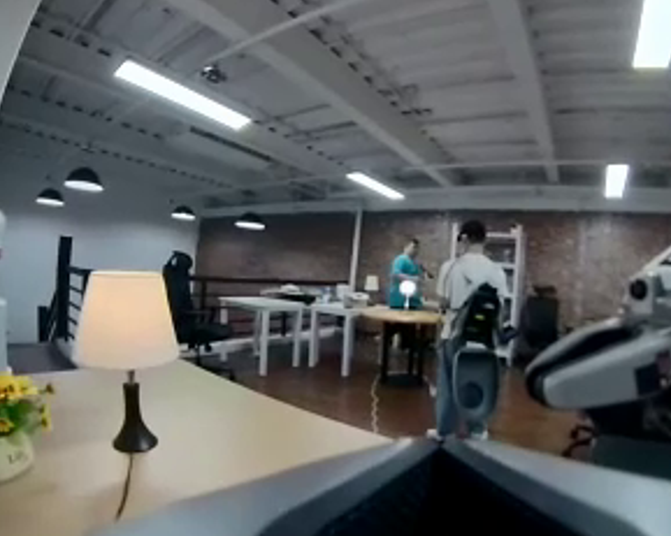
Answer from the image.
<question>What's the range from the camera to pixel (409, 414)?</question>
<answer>272.6 cm</answer>
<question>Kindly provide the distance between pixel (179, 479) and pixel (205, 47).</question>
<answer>328.3 cm</answer>
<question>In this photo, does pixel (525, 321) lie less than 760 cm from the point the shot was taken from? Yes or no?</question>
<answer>yes</answer>
